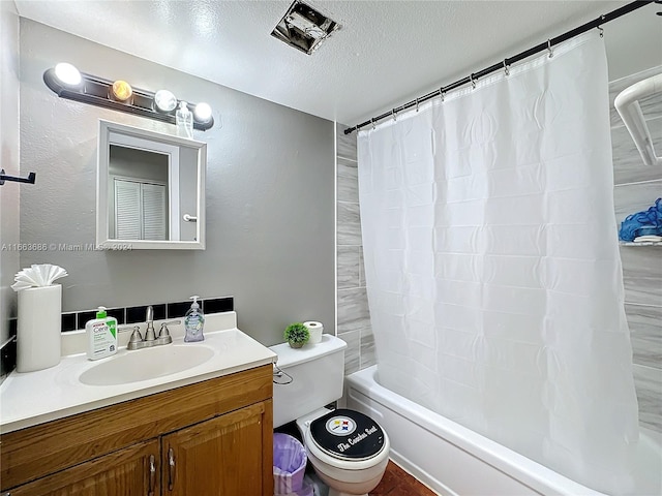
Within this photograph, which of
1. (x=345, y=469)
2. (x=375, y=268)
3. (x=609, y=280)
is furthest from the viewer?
(x=375, y=268)

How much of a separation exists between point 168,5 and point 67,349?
1336 mm

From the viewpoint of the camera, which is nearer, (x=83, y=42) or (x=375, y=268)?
(x=83, y=42)

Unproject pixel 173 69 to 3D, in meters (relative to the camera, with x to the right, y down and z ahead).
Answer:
(-0.76, -0.86, 1.43)

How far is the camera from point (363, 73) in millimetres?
1468

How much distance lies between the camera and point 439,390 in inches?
63.2

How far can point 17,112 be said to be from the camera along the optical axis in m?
1.08

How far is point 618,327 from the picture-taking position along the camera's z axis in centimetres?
106

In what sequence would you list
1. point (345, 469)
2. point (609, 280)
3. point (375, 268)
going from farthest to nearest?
point (375, 268) > point (345, 469) > point (609, 280)

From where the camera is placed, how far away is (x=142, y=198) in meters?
1.32

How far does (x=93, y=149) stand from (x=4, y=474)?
3.63 feet

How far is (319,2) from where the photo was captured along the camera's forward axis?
1051mm

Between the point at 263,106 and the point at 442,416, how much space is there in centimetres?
197

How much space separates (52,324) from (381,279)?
61.0 inches

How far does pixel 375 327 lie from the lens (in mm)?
1932

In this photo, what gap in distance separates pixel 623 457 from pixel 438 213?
3.90 feet

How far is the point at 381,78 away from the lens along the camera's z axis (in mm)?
1508

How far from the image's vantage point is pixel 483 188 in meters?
1.39

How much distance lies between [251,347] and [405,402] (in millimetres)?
997

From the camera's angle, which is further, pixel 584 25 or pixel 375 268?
pixel 375 268

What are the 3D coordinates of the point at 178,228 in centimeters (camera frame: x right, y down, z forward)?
(-71, -9, 139)

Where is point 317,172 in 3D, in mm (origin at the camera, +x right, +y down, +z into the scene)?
(-91, -493, 1921)
